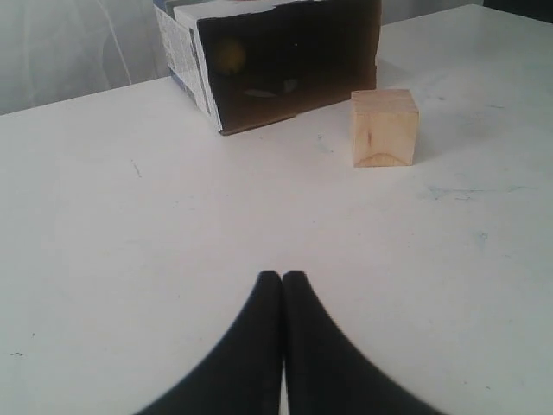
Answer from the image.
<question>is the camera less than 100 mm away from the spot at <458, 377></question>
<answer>No.</answer>
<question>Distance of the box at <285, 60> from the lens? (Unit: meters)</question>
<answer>0.523 m from the camera.</answer>
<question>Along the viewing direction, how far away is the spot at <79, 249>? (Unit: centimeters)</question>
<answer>Somewhere near 36.9 cm.</answer>
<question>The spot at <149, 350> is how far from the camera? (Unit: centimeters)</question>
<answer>28.1 cm or so.</answer>
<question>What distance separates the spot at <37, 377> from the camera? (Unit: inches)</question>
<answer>The camera is 10.6 in from the spot at <37, 377>.</answer>
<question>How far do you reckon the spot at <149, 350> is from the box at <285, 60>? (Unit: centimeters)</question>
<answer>About 37.0 cm, straight-line.</answer>
